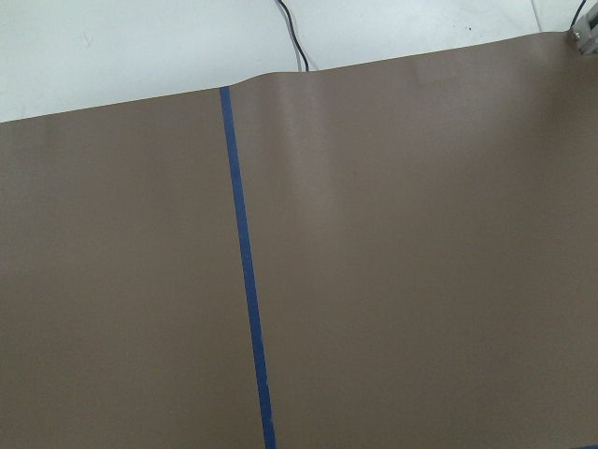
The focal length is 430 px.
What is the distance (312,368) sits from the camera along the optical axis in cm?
40.4

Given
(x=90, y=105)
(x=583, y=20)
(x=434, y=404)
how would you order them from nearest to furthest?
1. (x=434, y=404)
2. (x=583, y=20)
3. (x=90, y=105)

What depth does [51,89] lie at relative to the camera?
0.57m

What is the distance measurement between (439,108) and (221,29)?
1.040 ft

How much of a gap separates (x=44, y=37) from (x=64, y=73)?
0.07m

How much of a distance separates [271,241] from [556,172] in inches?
11.34

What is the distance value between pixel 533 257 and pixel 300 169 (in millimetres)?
240

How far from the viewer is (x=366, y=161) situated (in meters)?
0.44

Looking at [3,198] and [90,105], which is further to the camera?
[90,105]

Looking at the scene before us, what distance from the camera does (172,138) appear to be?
1.477 ft

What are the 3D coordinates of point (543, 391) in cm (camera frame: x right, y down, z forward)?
(22.0, 14.9, 39.1)

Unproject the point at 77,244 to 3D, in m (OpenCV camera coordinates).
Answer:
(-0.223, 0.018, 0.435)

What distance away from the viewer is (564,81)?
1.447 ft

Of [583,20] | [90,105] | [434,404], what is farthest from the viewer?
[90,105]

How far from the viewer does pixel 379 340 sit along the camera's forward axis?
40.6 cm

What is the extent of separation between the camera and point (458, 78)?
1.468 ft

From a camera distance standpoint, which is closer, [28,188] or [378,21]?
[28,188]

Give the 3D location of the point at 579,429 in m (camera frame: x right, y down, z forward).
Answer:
(0.250, 0.181, 0.384)

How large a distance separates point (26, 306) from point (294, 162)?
0.30m

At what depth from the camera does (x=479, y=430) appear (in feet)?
1.27

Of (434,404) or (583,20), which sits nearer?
(434,404)

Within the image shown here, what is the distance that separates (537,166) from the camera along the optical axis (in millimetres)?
428

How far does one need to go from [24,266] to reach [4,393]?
12.2 cm
